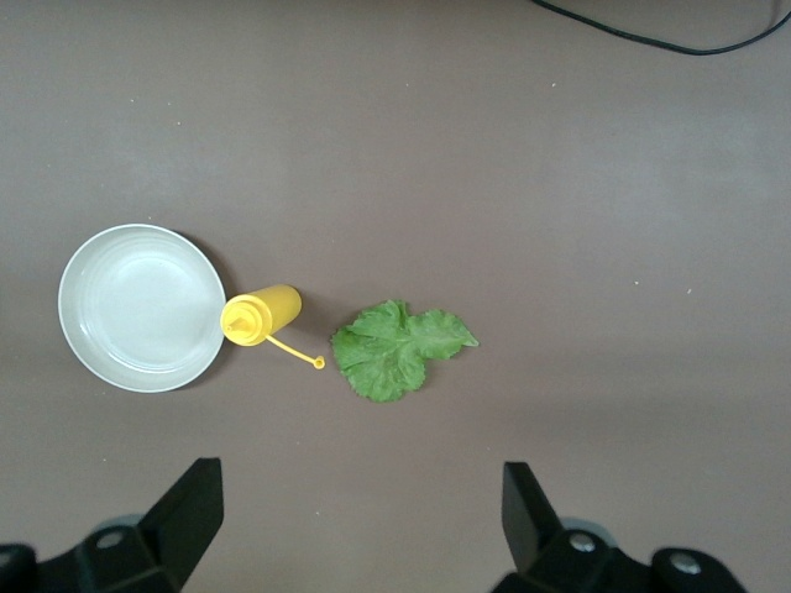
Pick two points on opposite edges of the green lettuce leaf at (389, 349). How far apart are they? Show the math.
Real span ≈ 13.7 cm
Opposite edges: (349, 379), (442, 312)
Span in pixels = √((442 − 349)² + (379 − 312)²) = 115 px
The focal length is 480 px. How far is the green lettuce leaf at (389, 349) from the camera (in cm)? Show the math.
Depth = focal length × real span ÷ span in pixels = 480 × 13.7 ÷ 115 = 57.2 cm
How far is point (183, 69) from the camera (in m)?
0.54
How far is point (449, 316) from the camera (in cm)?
56.3
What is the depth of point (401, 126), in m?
0.55
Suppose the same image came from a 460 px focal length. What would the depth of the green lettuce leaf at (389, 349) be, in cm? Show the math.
Depth = focal length × real span ÷ span in pixels = 460 × 13.7 ÷ 115 = 54.8 cm
